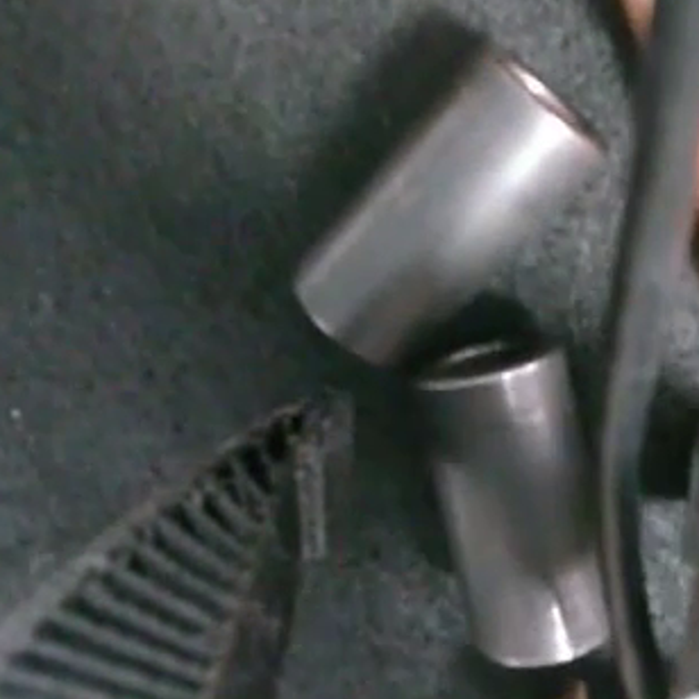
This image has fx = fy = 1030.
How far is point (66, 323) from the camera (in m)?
0.160
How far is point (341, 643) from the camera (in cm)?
15.7
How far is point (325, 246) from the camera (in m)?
0.131
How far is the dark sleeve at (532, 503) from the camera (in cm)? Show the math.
Real size ≈ 1.7 cm
Endpoints: (446, 519), (585, 494)
Size in pixels = sqrt((585 - 446)^2 + (519 - 494)^2) = 141 px
Distance = focal length * real size / size in pixels = 1030 * 1.7 / 141 = 12.4 cm
